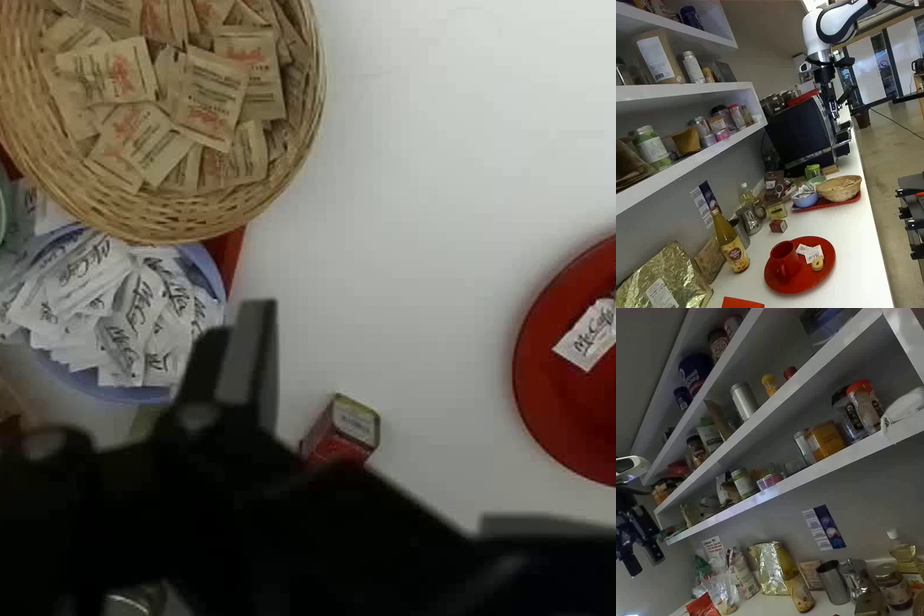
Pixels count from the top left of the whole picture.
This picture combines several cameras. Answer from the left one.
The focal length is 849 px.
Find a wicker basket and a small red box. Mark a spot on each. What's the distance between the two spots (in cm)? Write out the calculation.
Wicker basket: at (293, 156), depth ≈ 57.9 cm
Small red box: at (342, 427), depth ≈ 70.6 cm
Offset in the image plane ≈ 21.5 cm
Depth offset = 70.6 − 57.9 = 12.7 cm
Distance = √(offset in the image plane² + depth offset²) = √(21.5² + 12.7²) = 25.0 cm
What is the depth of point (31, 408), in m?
0.740
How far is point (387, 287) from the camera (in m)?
0.680
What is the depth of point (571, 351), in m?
0.691
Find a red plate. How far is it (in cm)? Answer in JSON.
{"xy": [577, 414], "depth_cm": 71.8}
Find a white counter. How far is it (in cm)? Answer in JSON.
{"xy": [438, 114], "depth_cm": 61.8}
